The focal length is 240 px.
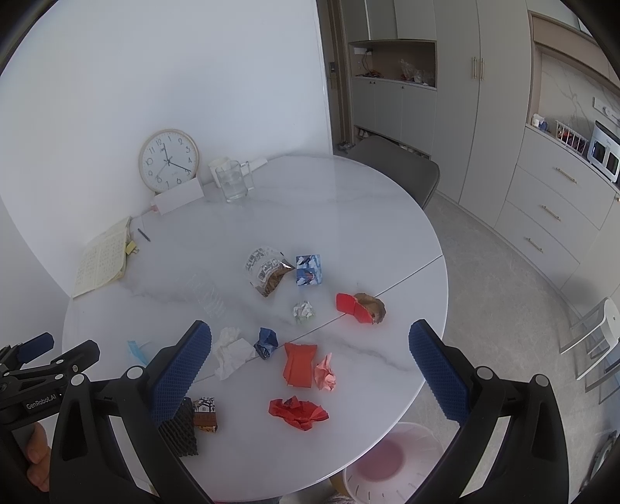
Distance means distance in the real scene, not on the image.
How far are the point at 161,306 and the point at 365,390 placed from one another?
0.485 m

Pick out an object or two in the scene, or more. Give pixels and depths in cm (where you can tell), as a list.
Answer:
- blue carton [309,270]: 47.1 cm
- orange packet [298,365]: 35.4 cm
- white bin [391,461]
- red box [355,306]: 40.3 cm

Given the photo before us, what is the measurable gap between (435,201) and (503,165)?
755 mm

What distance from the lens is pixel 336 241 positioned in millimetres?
574

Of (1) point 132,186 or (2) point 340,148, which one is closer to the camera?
(1) point 132,186

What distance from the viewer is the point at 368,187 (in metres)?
0.739

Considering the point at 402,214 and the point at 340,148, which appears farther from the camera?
the point at 340,148

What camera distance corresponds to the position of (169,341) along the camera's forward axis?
1.381 feet

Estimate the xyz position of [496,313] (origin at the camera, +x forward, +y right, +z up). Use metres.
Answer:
(1.079, 1.129, -0.353)

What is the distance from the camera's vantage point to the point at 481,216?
5.224 feet

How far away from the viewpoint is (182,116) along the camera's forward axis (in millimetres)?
698

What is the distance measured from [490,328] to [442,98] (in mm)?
1707

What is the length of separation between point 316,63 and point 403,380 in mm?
1151

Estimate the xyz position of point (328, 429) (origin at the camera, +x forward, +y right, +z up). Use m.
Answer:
(0.292, 0.029, -0.265)

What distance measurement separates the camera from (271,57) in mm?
705

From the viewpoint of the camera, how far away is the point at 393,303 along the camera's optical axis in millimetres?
436

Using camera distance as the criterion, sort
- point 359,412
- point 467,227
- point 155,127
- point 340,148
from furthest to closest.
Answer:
1. point 340,148
2. point 467,227
3. point 155,127
4. point 359,412

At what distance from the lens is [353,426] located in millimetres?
290
